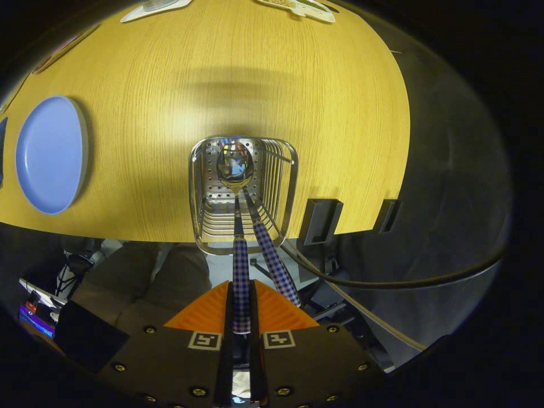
farther of the fork at 272,258 and the surface at 259,198: the surface at 259,198
distance from camera to the surface at 102,180: 17.0 centimetres
the surface at 382,153 depth estimate: 26.2 centimetres
farthest of the surface at 158,212 and the surface at 209,304: the surface at 158,212
greater camera distance (the surface at 275,320, the surface at 119,102): the surface at 119,102
